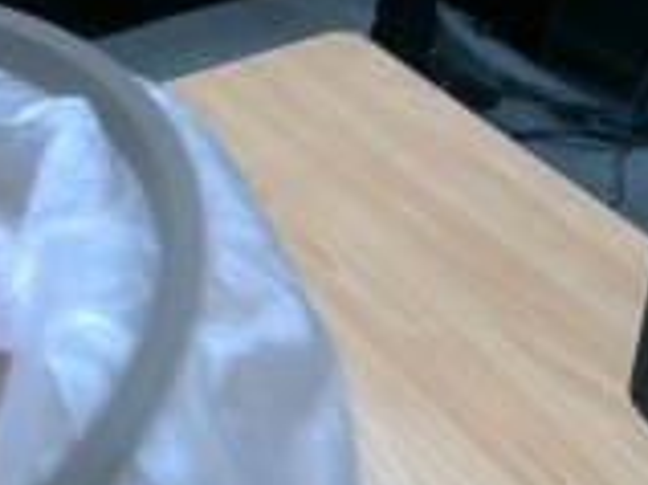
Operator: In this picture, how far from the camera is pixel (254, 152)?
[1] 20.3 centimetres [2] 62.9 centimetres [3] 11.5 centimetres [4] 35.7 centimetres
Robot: [2]
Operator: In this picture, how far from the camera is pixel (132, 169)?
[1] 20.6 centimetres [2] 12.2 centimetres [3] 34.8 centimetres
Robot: [1]
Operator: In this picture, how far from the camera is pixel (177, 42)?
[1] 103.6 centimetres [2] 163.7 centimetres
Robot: [2]
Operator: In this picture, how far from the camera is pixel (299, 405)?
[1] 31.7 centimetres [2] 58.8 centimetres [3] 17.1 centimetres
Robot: [3]
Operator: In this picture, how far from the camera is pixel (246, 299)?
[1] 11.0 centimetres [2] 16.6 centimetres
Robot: [2]
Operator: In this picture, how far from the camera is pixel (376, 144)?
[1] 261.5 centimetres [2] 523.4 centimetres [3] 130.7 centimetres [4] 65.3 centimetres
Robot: [4]
